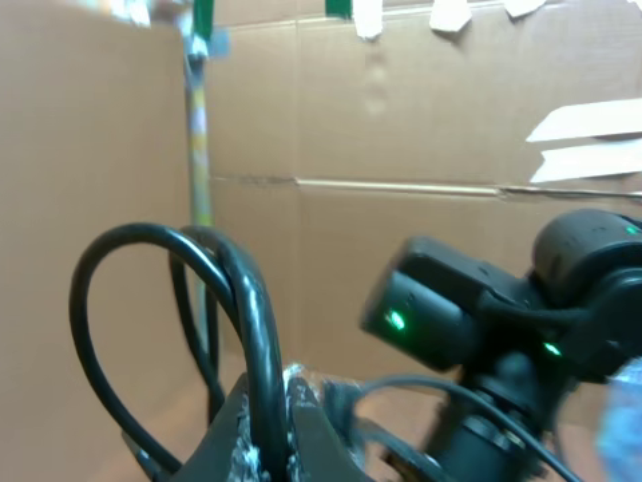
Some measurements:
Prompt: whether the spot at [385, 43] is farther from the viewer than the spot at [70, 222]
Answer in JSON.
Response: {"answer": true}

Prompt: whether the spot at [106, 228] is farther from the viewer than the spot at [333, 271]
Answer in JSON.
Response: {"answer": false}

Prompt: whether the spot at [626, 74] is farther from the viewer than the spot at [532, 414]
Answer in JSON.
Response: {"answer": true}

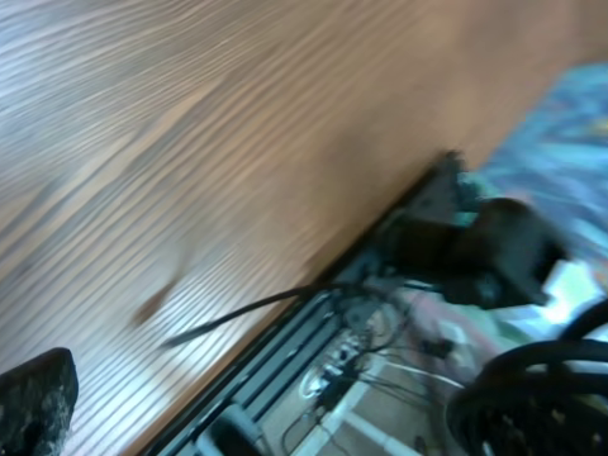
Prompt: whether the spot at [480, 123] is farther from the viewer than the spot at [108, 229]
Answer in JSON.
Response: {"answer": true}

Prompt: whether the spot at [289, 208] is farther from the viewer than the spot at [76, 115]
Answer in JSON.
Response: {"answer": true}

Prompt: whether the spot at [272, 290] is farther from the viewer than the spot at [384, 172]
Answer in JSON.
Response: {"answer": false}

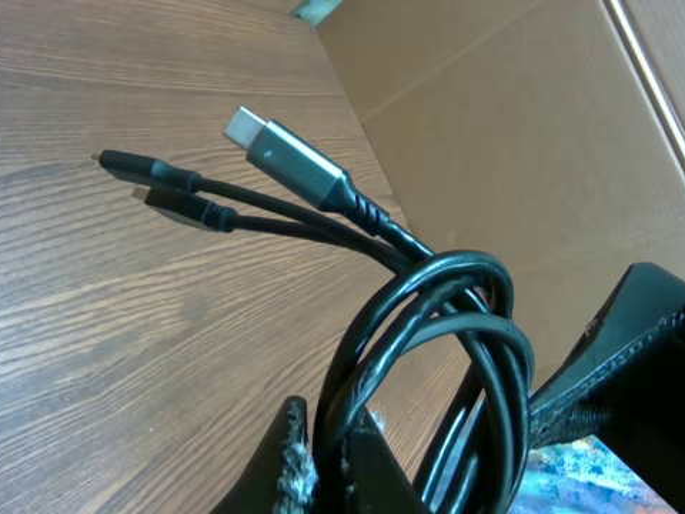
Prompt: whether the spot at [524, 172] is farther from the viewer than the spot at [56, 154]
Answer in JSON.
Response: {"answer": true}

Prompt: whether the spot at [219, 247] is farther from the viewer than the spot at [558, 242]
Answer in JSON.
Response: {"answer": false}

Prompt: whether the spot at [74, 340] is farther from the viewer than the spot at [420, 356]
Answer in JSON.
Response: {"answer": false}

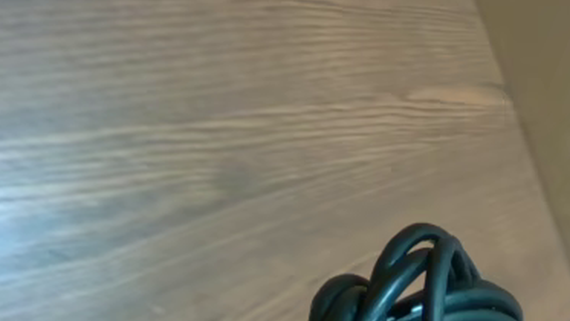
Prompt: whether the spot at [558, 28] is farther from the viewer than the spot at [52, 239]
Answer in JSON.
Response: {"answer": true}

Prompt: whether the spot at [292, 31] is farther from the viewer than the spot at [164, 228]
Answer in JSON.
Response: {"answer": true}

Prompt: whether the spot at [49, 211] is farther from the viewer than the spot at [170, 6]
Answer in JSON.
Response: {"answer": false}

